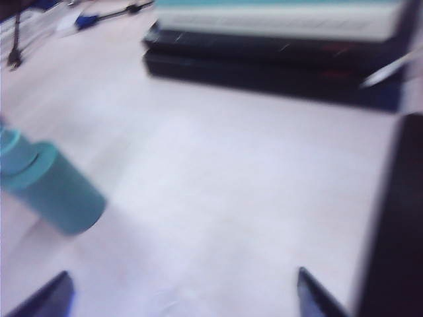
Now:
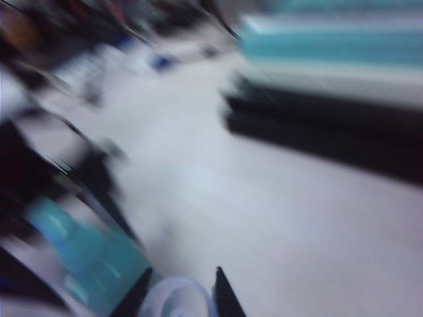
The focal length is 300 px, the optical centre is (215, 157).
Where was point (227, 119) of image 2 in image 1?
[147, 62]
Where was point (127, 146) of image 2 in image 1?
[56, 98]
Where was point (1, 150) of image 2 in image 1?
out of view
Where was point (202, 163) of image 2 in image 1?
[127, 104]
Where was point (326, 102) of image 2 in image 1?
[223, 38]
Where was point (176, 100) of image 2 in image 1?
[102, 54]
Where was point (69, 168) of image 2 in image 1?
moved
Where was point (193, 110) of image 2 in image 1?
[118, 62]
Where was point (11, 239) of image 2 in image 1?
out of view
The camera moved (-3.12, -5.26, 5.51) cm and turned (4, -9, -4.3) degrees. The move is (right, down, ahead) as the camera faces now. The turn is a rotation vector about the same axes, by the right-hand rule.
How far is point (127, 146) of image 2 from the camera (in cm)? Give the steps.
Match in image 1: (56, 98)
Lens distortion: small
Without the rotation = (56, 98) rotated by (-4, 9, 4.3) degrees = (117, 113)
Disparity in y = 113 - 146 = -33 px
Pixels from centre = 113 - 157 = -44 px
Depth = (focal length * move down - pixels from centre * move ahead) / disparity = (300 * (-5.26) - (-44) * 5.51) / (-33) = (-1578 - (-242.44)) / (-33) = -1335.56 / (-33) = 40.5 cm
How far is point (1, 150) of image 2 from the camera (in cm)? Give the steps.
Match in image 1: out of view, so can't triangulate
Depth by eye ~ 19.2 cm
